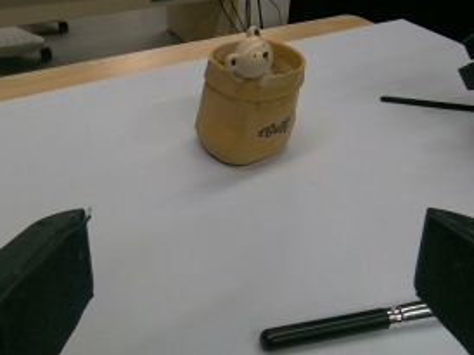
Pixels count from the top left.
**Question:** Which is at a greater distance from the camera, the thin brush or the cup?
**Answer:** the thin brush

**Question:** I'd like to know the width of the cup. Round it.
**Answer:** approximately 7 cm

